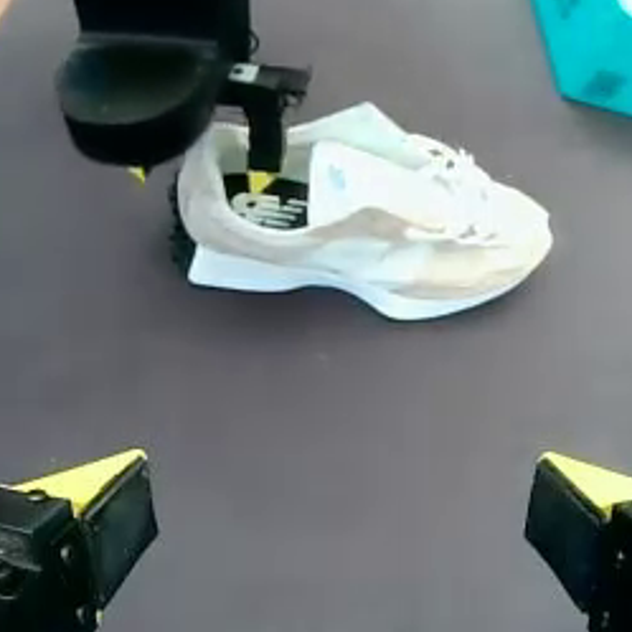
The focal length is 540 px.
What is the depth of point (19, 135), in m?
0.412
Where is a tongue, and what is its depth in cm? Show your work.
Location: (348, 178)
Edges: (311, 183), (440, 186)
Apparent size = sqrt((440 - 311)^2 + (186 - 183)^2) = 129 px
Physical size: about 8.9 cm
Distance = focal length * physical size / apparent size = 540 * 8.9 / 129 = 37.3 cm
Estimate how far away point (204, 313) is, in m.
0.384
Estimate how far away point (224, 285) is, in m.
0.385
